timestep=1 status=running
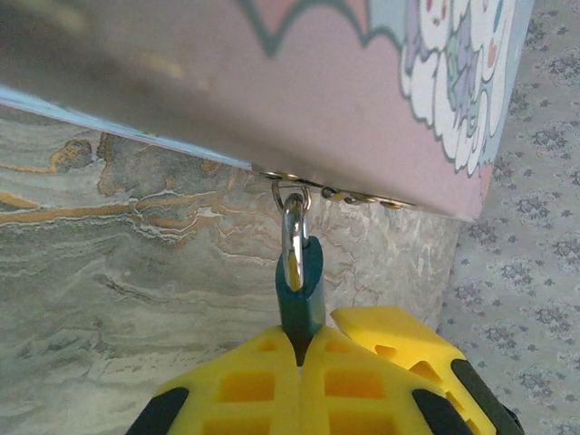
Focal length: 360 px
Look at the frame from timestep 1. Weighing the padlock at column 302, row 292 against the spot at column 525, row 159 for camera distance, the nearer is the padlock at column 302, row 292.
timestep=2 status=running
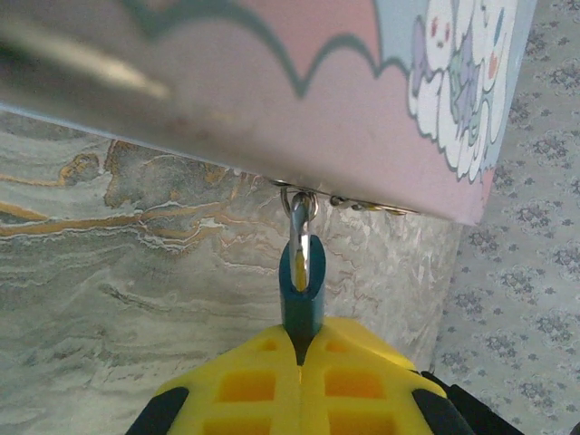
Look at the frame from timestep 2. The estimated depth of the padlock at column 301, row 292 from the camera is 8.1 cm.
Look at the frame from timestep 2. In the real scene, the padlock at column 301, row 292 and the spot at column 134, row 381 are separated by 6.9 cm, point to point.
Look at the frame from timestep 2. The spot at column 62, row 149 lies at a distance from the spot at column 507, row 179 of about 68.7 cm.
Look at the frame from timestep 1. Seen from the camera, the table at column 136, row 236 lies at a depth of 10.0 cm.
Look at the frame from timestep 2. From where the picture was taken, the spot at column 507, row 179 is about 61.8 cm away.
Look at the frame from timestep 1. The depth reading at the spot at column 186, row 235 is 11.5 cm.
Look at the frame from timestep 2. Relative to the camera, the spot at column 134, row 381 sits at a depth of 11.0 cm.
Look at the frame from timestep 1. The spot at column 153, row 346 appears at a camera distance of 11.3 cm.
